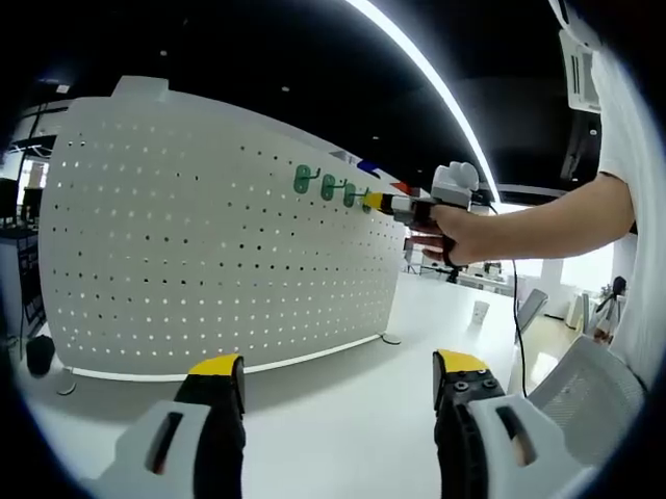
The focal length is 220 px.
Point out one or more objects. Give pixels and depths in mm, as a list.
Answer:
- white table (344, 416): 242 mm
- white perforated mounting plate (208, 250): 244 mm

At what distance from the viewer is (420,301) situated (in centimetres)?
97.9

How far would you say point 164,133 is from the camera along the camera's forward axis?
0.566ft

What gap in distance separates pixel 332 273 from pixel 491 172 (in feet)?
13.86

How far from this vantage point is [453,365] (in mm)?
86

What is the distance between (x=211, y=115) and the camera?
0.21 metres

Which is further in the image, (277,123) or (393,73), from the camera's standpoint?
(277,123)

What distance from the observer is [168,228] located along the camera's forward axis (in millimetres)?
204

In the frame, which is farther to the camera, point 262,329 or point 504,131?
point 504,131

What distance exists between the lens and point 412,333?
0.59 metres

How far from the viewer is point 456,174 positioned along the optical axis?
285mm

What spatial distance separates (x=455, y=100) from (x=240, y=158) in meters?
2.40

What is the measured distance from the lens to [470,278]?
296.4 centimetres

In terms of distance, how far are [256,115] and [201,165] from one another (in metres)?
2.94

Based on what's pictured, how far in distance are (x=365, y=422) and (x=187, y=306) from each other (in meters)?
0.28

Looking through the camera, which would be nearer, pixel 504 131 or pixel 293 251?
pixel 293 251

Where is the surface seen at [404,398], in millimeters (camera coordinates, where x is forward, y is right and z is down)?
(289, 110, 235)

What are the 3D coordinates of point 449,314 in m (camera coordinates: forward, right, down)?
(0.814, 0.473, 0.254)
